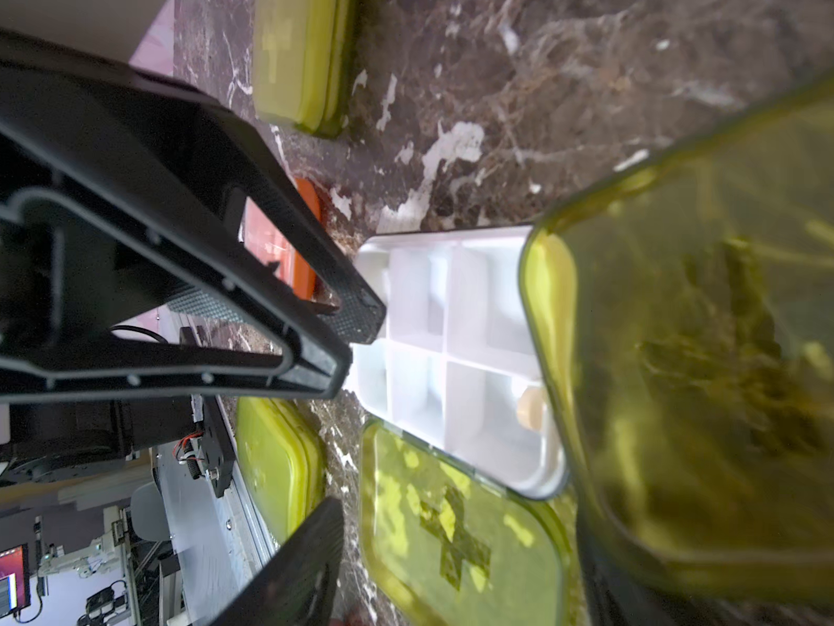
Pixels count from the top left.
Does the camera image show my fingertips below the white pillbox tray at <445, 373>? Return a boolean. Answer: true
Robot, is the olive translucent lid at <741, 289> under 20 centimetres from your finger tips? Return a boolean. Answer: true
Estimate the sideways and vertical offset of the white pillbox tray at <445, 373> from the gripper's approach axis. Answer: left by 0.4 centimetres, up by 2.9 centimetres
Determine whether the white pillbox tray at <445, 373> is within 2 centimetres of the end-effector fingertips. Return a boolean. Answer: false
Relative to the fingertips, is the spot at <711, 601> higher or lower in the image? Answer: lower
